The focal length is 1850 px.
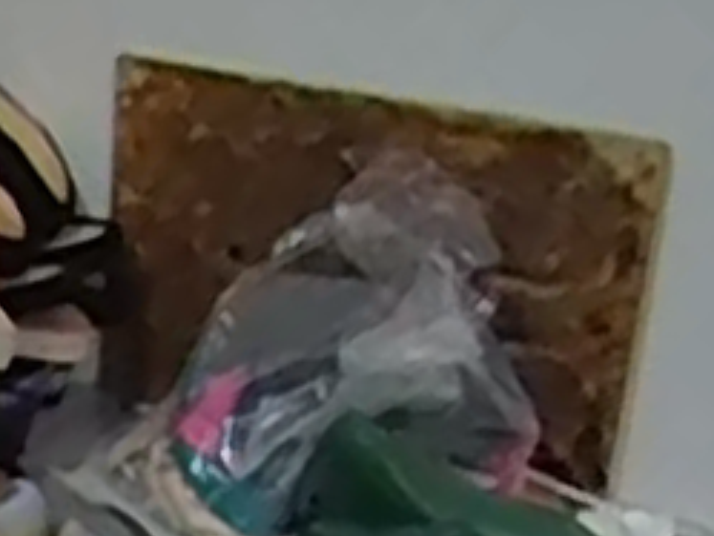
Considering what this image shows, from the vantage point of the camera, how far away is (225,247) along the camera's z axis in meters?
1.306

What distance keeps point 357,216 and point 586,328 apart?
6.72 inches

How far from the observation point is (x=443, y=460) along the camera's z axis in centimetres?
117.2

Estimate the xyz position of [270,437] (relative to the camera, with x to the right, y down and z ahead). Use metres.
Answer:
(-0.055, 0.109, 1.195)

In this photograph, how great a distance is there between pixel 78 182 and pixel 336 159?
0.679ft

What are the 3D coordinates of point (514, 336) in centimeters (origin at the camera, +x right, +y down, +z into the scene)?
(10.5, 4.6, 126.2)

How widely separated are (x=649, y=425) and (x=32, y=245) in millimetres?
432

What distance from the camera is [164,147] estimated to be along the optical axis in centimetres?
129.5

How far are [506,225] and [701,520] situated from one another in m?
0.253

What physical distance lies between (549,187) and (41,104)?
0.365 m

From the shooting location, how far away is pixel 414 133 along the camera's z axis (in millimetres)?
1226

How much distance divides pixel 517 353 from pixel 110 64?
34.5cm

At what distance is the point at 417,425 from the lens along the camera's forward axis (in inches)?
45.47

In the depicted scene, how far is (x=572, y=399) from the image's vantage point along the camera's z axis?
126.8 centimetres

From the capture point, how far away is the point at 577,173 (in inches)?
48.35

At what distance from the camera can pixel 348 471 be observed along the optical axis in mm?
1100

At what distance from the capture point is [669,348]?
1.225 metres

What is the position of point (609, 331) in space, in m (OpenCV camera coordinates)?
(0.164, 0.042, 1.242)
